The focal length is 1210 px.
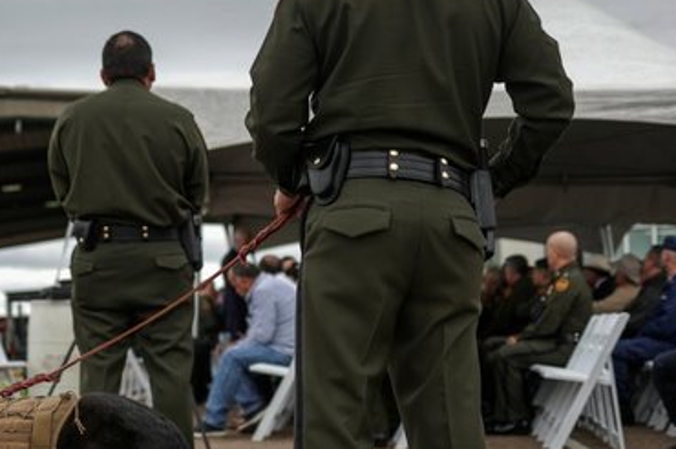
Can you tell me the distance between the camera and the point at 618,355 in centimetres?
1029

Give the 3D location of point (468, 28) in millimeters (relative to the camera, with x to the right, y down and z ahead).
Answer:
(354, -534, 3334)

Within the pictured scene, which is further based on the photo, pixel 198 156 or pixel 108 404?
pixel 198 156

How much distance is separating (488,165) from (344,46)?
60cm

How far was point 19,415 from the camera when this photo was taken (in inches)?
133

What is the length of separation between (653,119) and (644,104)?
6.1 inches

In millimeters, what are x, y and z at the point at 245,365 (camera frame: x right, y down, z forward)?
(-783, 1203, 10209)

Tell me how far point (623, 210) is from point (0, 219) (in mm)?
42059

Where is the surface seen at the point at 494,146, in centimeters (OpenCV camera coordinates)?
(176, -87, 1380)

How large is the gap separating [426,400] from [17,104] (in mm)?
24657

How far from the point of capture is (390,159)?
3.25 m

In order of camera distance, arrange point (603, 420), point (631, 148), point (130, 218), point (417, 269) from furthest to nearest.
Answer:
point (631, 148) > point (603, 420) > point (130, 218) > point (417, 269)

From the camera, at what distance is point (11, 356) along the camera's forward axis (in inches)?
1282

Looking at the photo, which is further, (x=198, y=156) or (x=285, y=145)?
(x=198, y=156)

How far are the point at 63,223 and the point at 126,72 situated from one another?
52.8m

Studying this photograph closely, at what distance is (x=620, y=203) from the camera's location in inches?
616

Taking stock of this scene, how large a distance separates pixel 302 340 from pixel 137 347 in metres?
2.44

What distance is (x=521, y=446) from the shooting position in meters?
9.01

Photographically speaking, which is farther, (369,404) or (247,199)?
(247,199)

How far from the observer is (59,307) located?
31.3 feet

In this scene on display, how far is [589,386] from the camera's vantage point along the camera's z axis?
8084mm

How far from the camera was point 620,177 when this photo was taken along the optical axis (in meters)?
15.4

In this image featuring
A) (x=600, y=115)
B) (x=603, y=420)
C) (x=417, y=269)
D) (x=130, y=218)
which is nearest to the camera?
(x=417, y=269)
